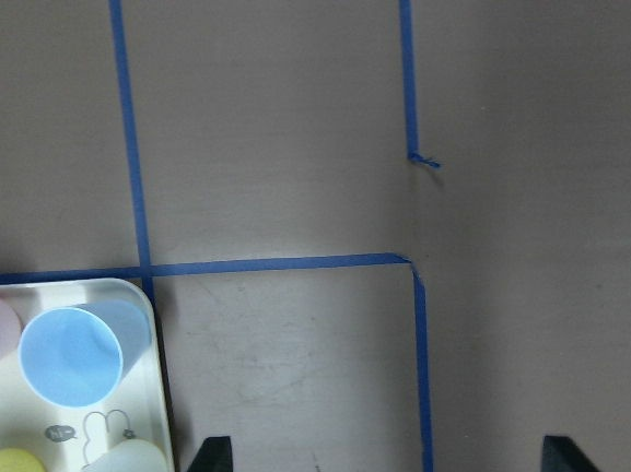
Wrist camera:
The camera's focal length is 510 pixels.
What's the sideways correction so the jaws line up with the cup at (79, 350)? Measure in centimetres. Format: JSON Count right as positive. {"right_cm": -24.8}
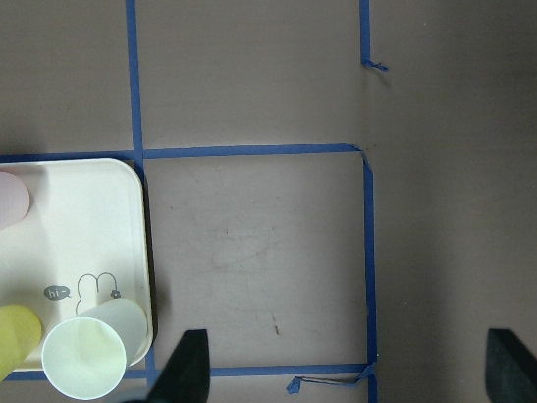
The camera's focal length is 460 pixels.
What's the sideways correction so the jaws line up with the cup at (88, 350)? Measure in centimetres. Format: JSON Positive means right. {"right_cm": -25.0}
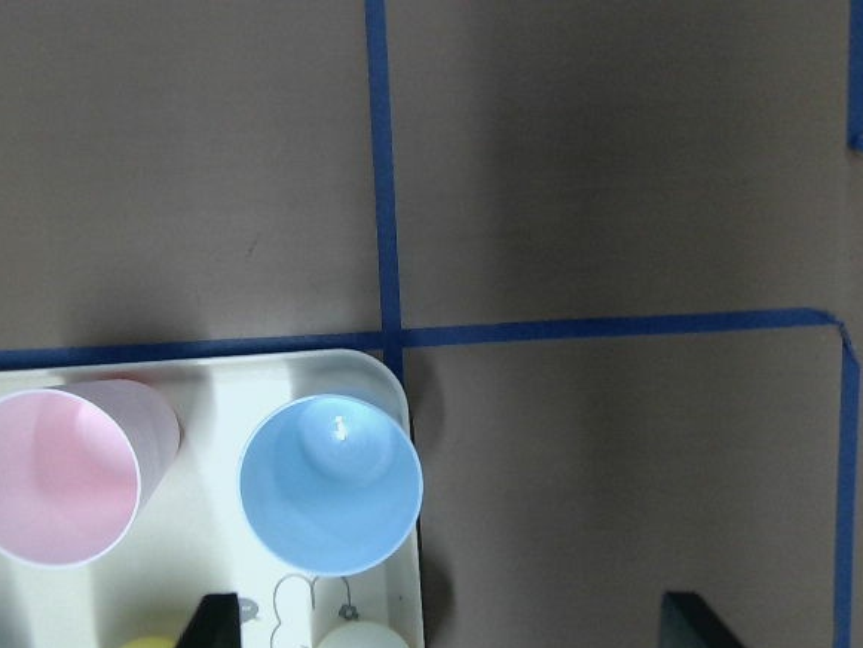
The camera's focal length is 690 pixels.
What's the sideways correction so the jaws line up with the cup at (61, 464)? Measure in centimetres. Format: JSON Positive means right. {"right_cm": -18.2}
